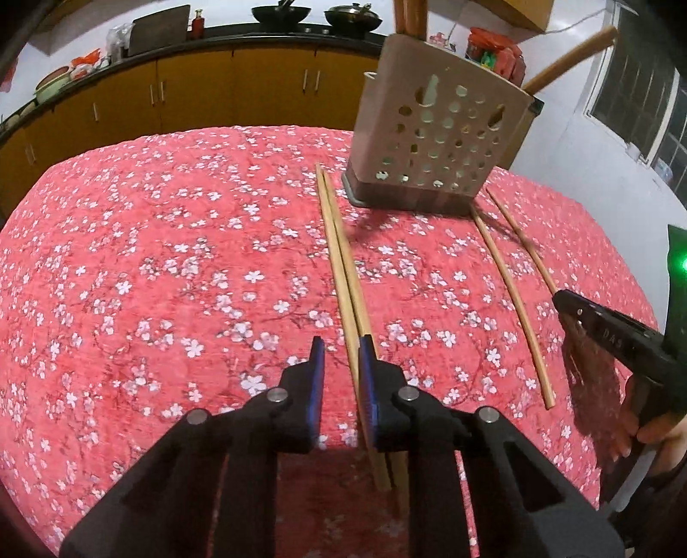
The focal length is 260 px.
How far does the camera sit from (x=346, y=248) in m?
0.178

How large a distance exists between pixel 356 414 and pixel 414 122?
187 mm

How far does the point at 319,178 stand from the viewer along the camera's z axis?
0.228 metres

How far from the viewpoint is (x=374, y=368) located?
0.089m

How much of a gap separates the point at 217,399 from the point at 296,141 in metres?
0.274

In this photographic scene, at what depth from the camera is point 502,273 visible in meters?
0.198

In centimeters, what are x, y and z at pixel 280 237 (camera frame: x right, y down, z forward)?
(-4.2, -2.9, 17.7)

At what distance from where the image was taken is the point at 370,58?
36.40 inches

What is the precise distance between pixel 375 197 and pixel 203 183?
0.504 ft

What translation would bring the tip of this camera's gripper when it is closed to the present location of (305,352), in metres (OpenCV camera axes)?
(-0.019, 0.002, 0.000)

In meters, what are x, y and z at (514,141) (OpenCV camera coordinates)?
(1.233, -0.997, 1.405)

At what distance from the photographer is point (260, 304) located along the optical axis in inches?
5.62

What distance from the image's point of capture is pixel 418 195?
216mm

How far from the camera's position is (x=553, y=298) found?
0.641 ft

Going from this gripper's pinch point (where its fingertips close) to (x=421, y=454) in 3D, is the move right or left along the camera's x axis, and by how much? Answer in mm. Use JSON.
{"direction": "right", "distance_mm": 18}

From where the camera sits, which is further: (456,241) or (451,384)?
(456,241)

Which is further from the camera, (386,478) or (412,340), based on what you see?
(412,340)

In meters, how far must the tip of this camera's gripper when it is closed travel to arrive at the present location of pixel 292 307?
0.037

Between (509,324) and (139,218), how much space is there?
11.89 inches

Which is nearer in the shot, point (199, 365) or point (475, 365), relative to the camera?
point (199, 365)

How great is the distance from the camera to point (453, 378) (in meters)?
0.135

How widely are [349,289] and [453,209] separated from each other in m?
0.148

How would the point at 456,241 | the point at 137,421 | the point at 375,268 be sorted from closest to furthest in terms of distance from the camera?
the point at 137,421, the point at 375,268, the point at 456,241

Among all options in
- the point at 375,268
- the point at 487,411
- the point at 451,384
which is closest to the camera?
the point at 487,411

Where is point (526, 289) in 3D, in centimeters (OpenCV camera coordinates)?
(16.5, 0.8, 19.5)

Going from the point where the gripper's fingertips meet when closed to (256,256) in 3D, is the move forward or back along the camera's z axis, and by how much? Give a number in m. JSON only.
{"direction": "forward", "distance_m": 0.032}

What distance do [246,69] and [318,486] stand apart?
1.360m
